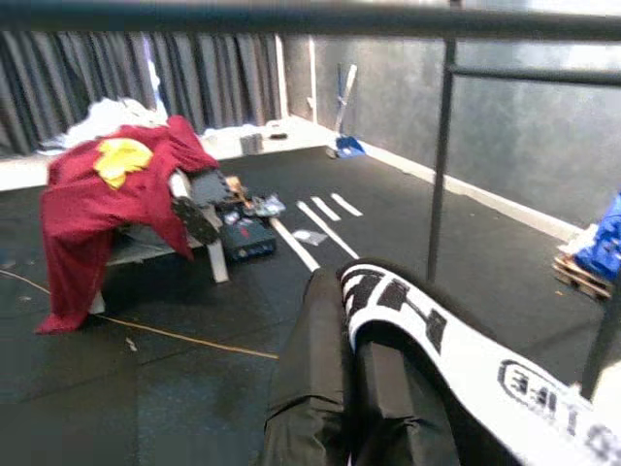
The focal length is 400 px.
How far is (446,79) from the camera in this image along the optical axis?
909mm

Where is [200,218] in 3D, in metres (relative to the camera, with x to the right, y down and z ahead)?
(-0.333, -0.038, 1.133)

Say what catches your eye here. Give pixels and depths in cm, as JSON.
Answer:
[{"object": "red cloth", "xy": [108, 195], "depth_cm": 120.2}]

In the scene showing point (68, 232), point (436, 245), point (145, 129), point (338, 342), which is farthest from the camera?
point (145, 129)

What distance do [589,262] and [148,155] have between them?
1.61 m

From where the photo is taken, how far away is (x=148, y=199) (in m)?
1.20

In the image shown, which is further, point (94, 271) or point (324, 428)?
point (94, 271)

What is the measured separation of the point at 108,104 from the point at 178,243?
0.81 metres

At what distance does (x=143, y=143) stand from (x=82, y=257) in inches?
19.65

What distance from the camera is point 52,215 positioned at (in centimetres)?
112.7

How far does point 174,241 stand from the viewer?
1203 millimetres

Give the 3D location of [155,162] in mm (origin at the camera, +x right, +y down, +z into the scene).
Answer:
(-521, -226, 1275)

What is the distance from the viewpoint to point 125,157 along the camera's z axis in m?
1.30

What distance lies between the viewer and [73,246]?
1.12 m

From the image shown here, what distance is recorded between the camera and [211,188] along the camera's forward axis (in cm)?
132.0

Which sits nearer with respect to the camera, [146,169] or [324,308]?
[324,308]

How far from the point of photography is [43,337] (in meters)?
1.26

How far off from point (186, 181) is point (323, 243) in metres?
0.70
